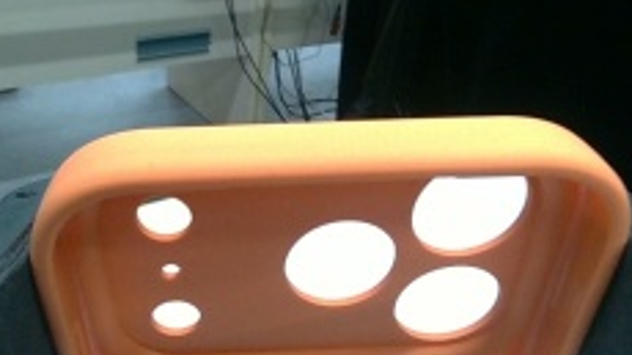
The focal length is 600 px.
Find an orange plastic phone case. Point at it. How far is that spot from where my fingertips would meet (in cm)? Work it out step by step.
Where the fingertips would meet: pixel (303, 207), depth ~ 11.2 cm
Orange plastic phone case: pixel (204, 265), depth ~ 8.4 cm
Forward = object depth - fingertip depth = 8.4 - 11.2 = -2.8 cm
Right of the fingertips ~ -1.7 cm
Down from the fingertips ~ 0.6 cm
Straight-line distance = sqrt(forward**2 + right**2 + down**2) = sqrt((-2.8)**2 + (-1.7)**2 + 0.6**2) = 3.3 cm
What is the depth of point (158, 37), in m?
1.560
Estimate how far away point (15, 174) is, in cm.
167.8
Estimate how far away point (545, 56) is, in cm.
140.0
